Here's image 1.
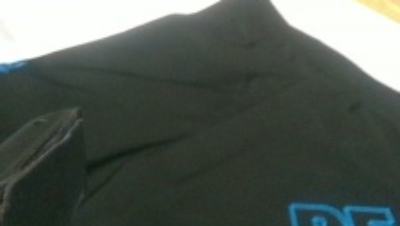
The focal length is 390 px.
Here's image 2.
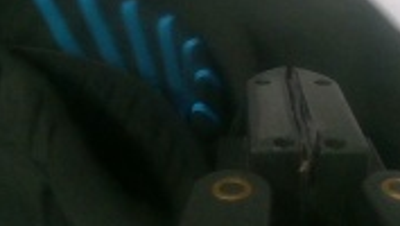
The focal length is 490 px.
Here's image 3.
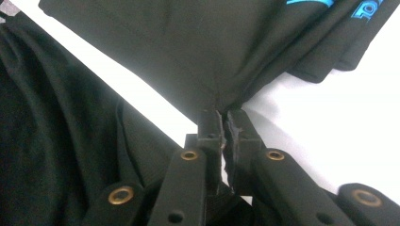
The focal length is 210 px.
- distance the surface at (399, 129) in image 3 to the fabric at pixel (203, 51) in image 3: 10.7 centimeters
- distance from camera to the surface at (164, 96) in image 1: 31.0 centimeters
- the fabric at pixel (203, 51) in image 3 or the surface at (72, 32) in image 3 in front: the fabric at pixel (203, 51) in image 3
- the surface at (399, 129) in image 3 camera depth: 10.2 centimeters
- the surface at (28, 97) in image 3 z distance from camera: 17.8 centimeters
